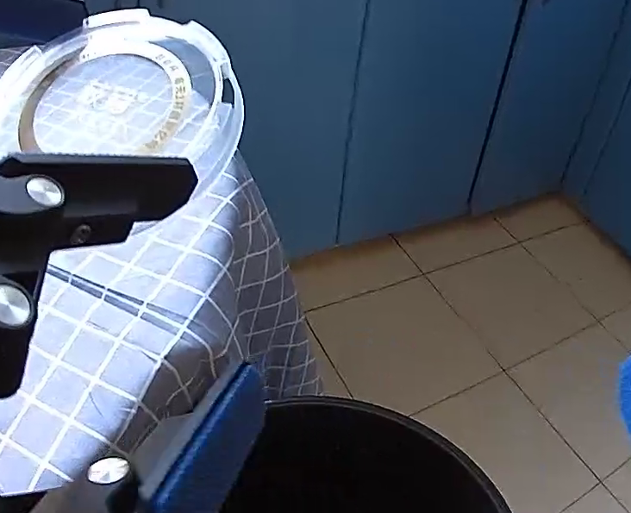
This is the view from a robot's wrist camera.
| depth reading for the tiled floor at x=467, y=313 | 109 centimetres |
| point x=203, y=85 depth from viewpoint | 16 centimetres |
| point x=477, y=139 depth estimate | 111 centimetres |
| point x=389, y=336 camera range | 103 centimetres |
